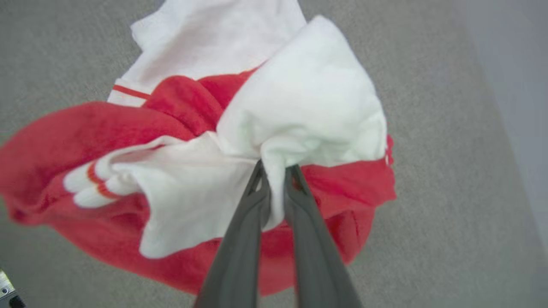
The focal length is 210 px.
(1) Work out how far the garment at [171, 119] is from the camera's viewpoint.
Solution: Looks like 11.2 centimetres.
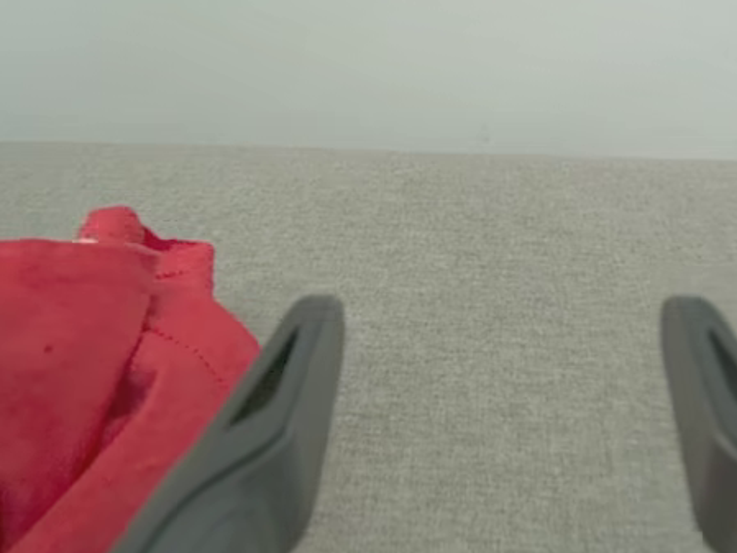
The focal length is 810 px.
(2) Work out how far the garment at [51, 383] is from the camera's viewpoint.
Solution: Looks like 19.5 centimetres.
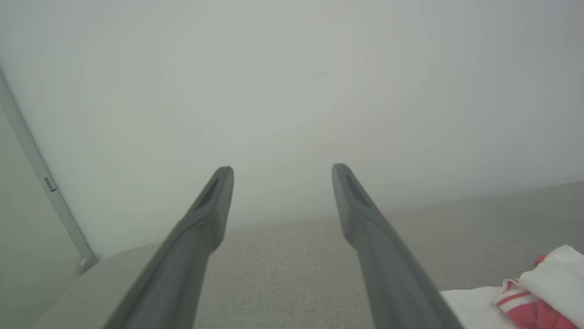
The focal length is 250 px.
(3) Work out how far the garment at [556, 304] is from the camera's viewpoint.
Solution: Looks like 19.5 centimetres.
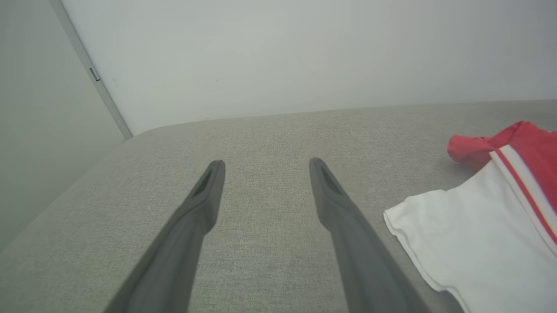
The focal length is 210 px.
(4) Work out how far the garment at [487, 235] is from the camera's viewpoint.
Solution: Looks like 17.1 centimetres.
